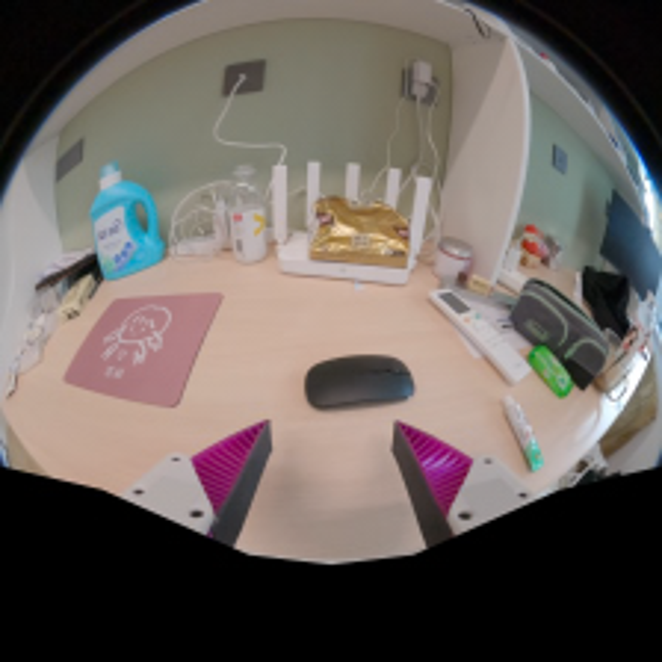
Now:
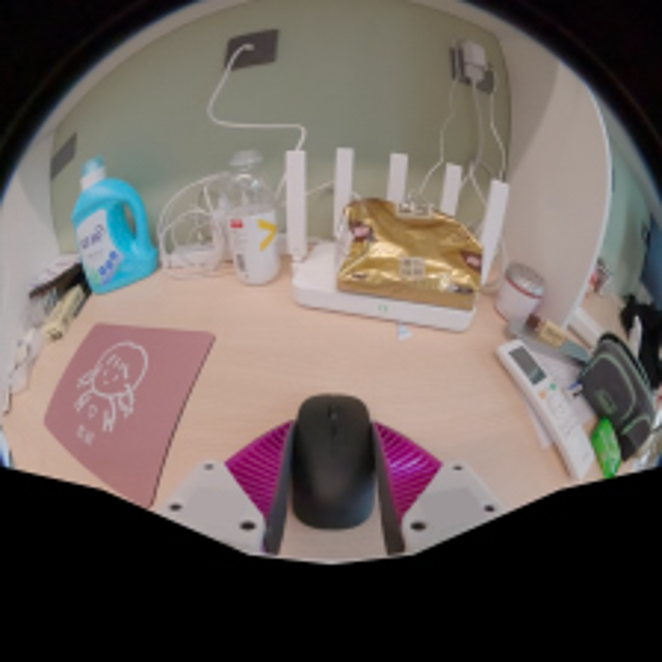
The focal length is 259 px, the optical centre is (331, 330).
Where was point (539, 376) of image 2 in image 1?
[464, 309]
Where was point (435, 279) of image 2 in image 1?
[377, 247]
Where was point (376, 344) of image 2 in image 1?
[338, 293]
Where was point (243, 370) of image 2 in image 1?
[247, 312]
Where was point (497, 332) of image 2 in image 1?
[432, 286]
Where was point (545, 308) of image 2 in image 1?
[474, 269]
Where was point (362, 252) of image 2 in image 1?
[326, 232]
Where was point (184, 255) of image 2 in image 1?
[189, 245]
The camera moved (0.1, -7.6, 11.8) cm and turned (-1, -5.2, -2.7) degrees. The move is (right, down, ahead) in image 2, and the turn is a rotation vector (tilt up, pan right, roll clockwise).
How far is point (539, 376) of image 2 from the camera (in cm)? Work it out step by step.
Match in image 1: (464, 309)
Lens distortion: too large to triangulate
Estimated depth ≈ 20.8 cm
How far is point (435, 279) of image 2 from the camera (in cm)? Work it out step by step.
Match in image 1: (377, 247)
Lens distortion: too large to triangulate
Estimated depth ≈ 25.2 cm
